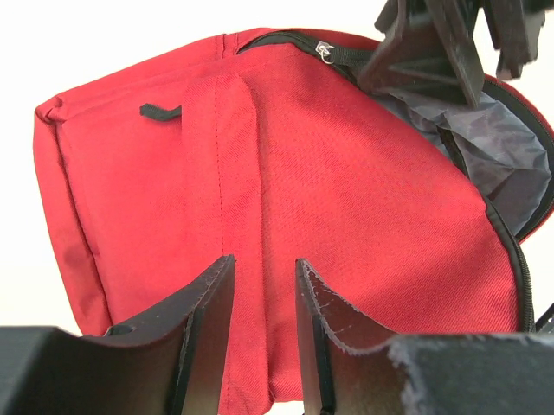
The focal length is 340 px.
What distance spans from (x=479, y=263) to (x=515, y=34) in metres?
0.149

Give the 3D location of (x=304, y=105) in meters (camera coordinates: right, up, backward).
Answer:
(0.016, 0.076, -0.242)

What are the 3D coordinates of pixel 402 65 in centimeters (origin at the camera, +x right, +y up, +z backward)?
(7.0, 8.4, -19.4)

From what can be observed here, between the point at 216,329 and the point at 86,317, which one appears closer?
the point at 216,329

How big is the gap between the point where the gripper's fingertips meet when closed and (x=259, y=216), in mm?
75

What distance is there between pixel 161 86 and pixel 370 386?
26.1 cm

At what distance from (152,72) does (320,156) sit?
16.5 cm

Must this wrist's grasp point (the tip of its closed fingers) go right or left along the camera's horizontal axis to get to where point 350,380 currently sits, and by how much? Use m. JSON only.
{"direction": "right", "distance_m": 0.018}

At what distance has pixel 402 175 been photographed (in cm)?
25.0

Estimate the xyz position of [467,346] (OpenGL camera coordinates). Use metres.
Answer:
(0.018, -0.014, -0.033)

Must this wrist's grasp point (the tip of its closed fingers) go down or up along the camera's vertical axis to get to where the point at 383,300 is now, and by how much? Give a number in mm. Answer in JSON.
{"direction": "down", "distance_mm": 39}

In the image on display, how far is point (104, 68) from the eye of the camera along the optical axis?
1.277ft

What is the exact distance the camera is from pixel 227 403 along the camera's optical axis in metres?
0.217

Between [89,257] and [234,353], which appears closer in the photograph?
[234,353]

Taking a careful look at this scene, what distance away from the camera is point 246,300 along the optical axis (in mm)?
215

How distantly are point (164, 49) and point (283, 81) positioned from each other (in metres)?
0.218

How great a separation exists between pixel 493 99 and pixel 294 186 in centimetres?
18.2

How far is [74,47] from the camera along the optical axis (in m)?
0.391

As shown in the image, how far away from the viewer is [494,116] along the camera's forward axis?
0.914 ft

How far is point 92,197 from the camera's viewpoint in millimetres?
286

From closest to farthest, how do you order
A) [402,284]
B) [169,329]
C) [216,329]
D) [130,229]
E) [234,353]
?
[169,329] < [216,329] < [234,353] < [402,284] < [130,229]

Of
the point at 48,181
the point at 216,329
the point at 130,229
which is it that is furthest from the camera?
the point at 48,181

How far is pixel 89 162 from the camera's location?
0.922 feet

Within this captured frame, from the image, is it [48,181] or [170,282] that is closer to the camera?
[170,282]

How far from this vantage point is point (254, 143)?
223 mm

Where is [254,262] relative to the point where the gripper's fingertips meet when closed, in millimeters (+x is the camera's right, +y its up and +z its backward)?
(-10, -9, -69)

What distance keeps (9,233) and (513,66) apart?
1.659 ft
